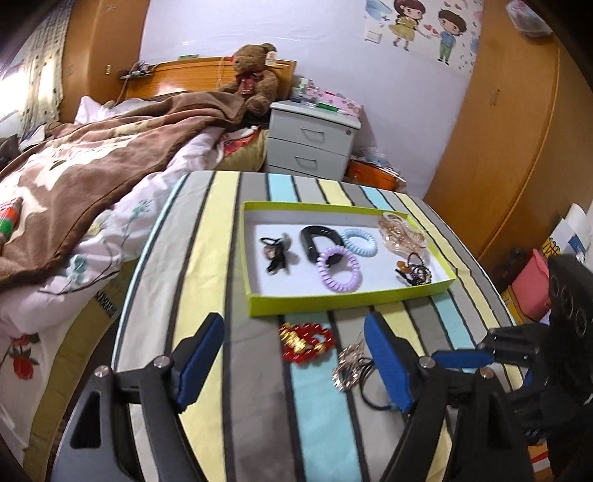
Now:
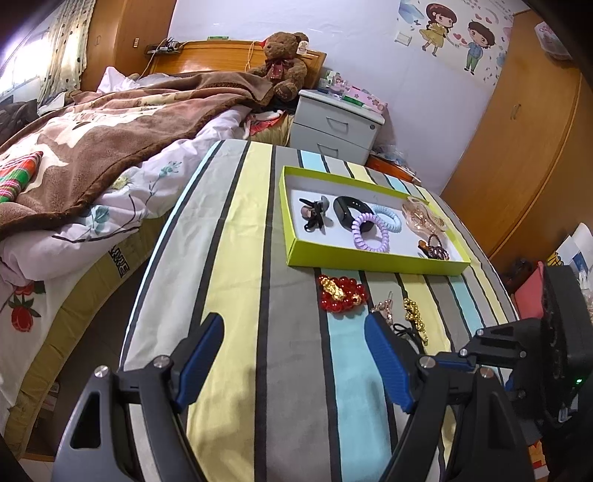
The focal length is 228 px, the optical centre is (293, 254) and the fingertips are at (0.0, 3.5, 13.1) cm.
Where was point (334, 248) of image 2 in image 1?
[292, 298]
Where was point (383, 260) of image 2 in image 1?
[353, 299]
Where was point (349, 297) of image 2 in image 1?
[312, 347]
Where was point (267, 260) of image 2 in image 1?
[228, 313]
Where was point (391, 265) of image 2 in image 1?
[363, 300]
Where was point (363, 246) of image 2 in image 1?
[330, 283]
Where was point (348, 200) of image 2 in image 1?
[315, 229]
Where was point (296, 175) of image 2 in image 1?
[259, 209]
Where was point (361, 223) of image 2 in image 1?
[327, 257]
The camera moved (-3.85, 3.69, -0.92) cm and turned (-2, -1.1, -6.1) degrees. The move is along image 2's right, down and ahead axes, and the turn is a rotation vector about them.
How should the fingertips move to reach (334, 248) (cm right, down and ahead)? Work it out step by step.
Match in image 1: (292, 298)
Lens distortion: small
With the camera's turn undone = (292, 298) rotated by (2, 1.1, 6.1) degrees = (292, 290)
Disparity in x = 292 - 334 = -42 px
Pixels from centre = 292 - 293 = -1 px
Depth = (focal length × move right - pixels from centre × move ahead) / disparity = (228 × (-3.85) - (-1) × (-0.92)) / (-42) = (-877.8 - 0.92) / (-42) = -878.72 / (-42) = 20.9 cm
Right of the camera = (x - centre x) × depth / focal length = (334 - 293) × 20.9 / 228 = 3.8 cm
Down from the camera = (y - centre y) × depth / focal length = (248 - 254) × 20.9 / 228 = -0.5 cm
Offset = (right, down, depth) - fingertips = (3.8, -0.5, 20.9) - (0.0, 3.5, 13.1) = (3.8, -4.0, 7.8) cm
Between the fingers? no
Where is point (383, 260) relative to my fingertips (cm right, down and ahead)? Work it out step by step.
Match in image 1: (353, 299)
Lens distortion: small
With the camera's turn undone = (353, 299) rotated by (2, 1.1, 6.1) degrees = (353, 297)
Disparity in y = 297 - 260 = 37 px
Pixels from centre = 297 - 254 = 43 px
Depth = (focal length × move down - pixels from centre × move ahead) / disparity = (228 × 3.69 - 43 × (-0.92)) / 37 = (841.32 - (-39.56)) / 37 = 880.88 / 37 = 23.8 cm
Right of the camera ≈ 10.0 cm
Down from the camera ≈ 0.6 cm
Offset = (right, down, depth) - fingertips = (10.0, 0.6, 23.8) - (0.0, 3.5, 13.1) = (10.0, -2.9, 10.7) cm
Between the fingers? no
